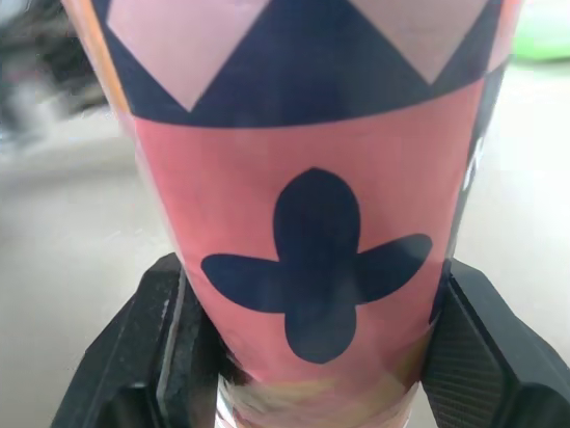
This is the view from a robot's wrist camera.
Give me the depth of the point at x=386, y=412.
Depth: 0.076 metres.
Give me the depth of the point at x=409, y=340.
Depth: 0.066 metres.
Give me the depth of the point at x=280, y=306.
Depth: 0.056 metres.
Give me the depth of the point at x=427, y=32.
Depth: 0.047 metres.
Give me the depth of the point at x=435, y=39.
Depth: 0.048 metres.
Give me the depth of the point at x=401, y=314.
Depth: 0.061 metres.
